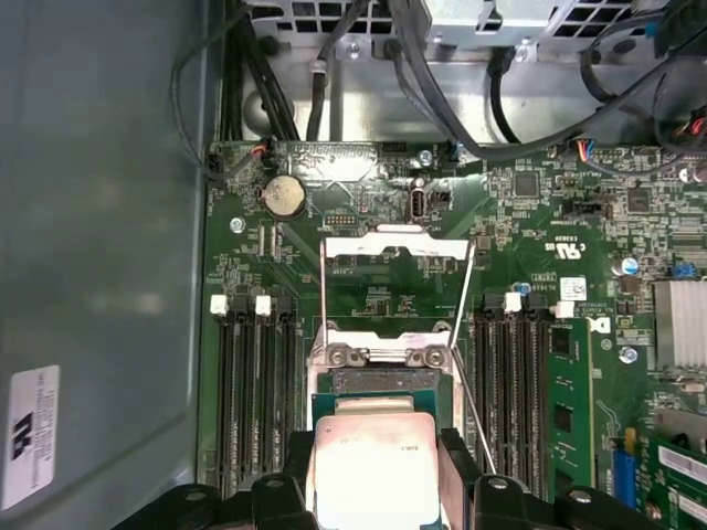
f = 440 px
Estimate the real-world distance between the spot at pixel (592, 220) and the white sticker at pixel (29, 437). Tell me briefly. About 24.1 centimetres, straight-line.
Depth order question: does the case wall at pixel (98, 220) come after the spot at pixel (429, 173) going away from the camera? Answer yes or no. no
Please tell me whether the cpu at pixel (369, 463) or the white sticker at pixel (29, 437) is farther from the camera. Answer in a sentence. The cpu is deeper.
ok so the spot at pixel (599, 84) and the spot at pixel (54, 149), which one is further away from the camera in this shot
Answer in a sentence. The spot at pixel (599, 84) is further away.
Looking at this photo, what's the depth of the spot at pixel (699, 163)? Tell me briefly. Looks like 22.4 centimetres.
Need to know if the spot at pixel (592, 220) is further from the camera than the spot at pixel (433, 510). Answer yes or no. yes
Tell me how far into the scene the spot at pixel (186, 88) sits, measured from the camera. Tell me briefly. Looks like 19.8 centimetres.
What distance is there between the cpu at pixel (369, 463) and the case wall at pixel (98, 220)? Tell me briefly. roughly 11.7 centimetres
